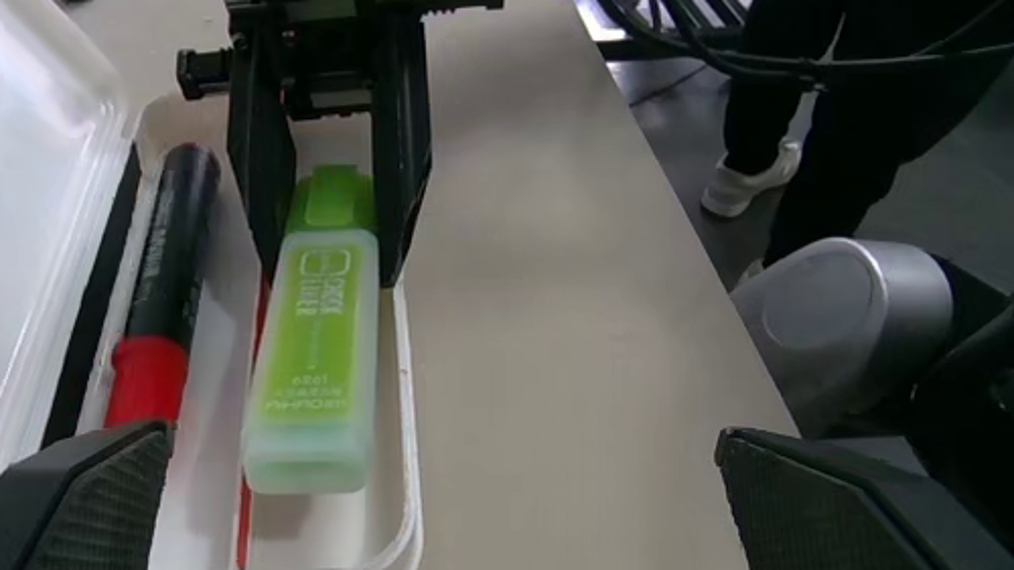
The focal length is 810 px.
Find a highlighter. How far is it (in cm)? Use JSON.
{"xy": [313, 325], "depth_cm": 17.5}
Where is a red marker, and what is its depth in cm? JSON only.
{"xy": [155, 293], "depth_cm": 20.0}
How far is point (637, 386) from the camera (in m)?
0.19
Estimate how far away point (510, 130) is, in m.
0.27
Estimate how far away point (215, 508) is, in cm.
17.5
